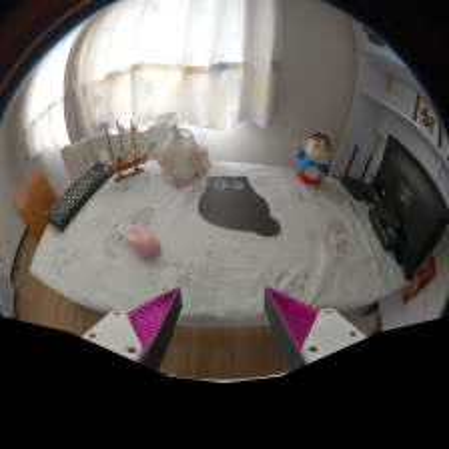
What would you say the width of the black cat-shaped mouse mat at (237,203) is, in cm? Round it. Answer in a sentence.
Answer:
The black cat-shaped mouse mat at (237,203) is roughly 22 cm across.
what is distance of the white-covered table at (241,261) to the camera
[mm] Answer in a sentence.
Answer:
The camera sees the white-covered table at (241,261) at a depth of 417 mm.
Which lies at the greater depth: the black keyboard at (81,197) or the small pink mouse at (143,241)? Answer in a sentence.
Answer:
Out of the black keyboard at (81,197) and the small pink mouse at (143,241), the one further from the camera is the black keyboard.
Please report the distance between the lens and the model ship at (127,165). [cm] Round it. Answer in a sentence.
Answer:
The range from the camera to the model ship at (127,165) is 55 cm.
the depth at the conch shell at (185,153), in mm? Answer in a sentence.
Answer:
The conch shell at (185,153) lies at roughly 520 mm from the camera.
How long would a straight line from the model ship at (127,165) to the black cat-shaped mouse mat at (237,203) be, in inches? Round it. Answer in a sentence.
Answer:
The real-world distance between the model ship at (127,165) and the black cat-shaped mouse mat at (237,203) is approximately 17 in.
